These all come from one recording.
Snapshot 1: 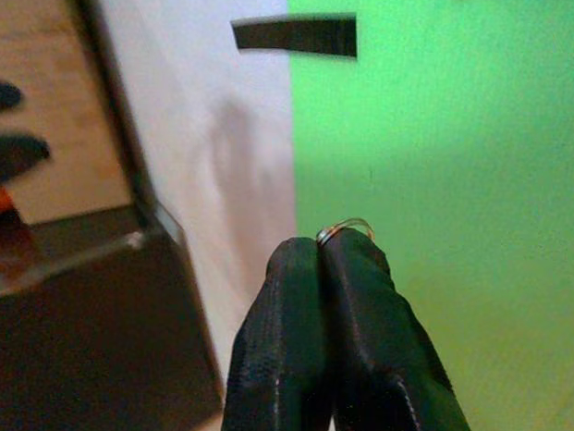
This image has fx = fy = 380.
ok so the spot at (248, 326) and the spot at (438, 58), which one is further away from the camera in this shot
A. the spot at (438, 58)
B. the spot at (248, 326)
A. the spot at (438, 58)
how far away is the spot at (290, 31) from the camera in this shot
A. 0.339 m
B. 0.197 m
B. 0.197 m
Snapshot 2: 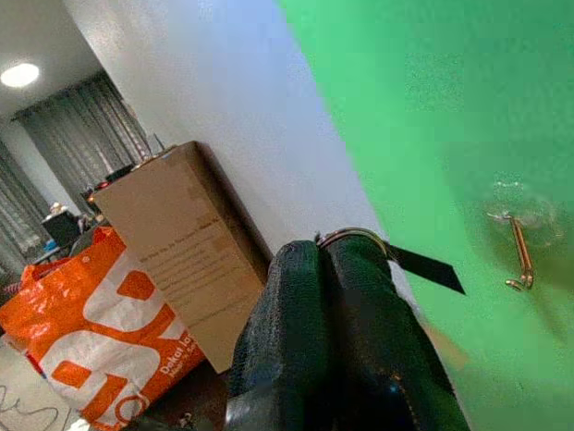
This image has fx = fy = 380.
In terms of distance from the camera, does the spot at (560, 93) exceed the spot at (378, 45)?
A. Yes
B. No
B. No
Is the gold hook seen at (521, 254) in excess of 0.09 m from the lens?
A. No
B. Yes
B. Yes
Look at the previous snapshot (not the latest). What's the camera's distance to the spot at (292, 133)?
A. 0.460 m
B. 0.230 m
B. 0.230 m
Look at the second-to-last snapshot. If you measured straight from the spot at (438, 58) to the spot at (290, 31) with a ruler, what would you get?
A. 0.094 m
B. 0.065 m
A. 0.094 m
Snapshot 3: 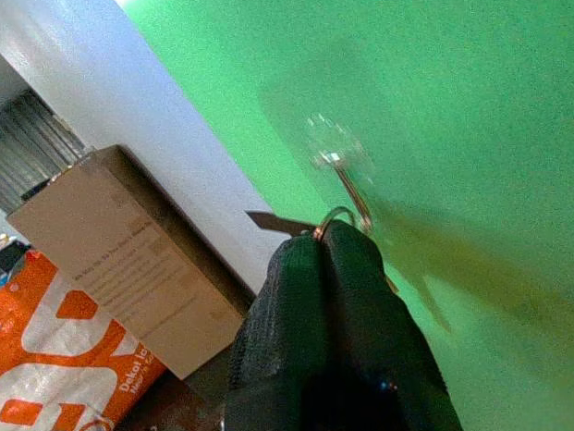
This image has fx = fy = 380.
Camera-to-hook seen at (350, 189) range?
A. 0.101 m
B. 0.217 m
A. 0.101 m
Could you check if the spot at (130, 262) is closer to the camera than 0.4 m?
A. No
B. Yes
A. No
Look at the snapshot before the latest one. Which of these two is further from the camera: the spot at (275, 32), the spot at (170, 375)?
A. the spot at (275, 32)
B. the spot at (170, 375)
B. the spot at (170, 375)
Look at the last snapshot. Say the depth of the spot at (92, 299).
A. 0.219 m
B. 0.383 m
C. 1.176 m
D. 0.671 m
D. 0.671 m
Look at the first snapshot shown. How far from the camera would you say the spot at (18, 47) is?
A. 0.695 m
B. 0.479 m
B. 0.479 m
